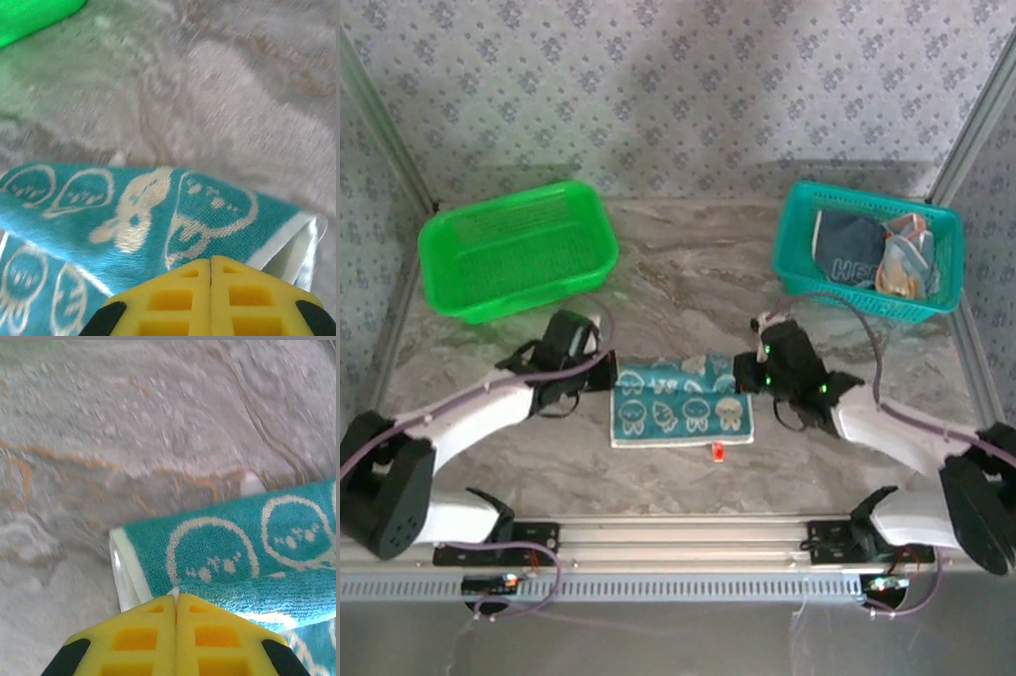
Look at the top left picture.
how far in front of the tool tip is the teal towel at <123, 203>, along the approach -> 8.1 cm
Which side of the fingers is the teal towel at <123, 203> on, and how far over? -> 5.5 cm left
